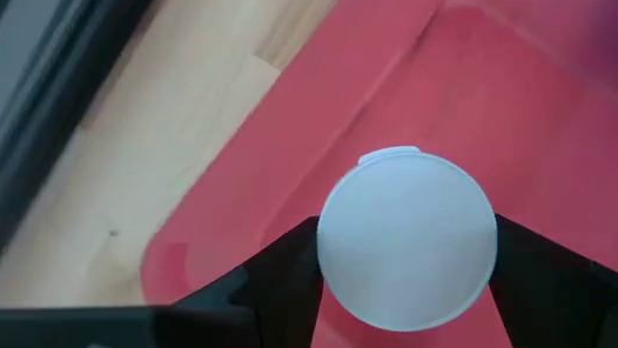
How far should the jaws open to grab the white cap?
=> 4.4 centimeters
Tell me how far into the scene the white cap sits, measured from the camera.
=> 9.6 centimeters
